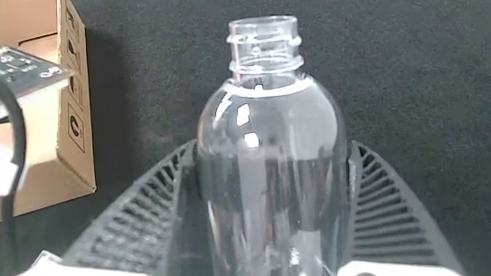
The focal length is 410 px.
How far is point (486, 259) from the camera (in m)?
0.205
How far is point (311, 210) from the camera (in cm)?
10.7
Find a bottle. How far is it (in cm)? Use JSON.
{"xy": [272, 144], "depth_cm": 10.3}
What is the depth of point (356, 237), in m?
0.090
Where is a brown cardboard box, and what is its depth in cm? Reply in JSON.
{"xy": [29, 14], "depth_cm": 29.2}
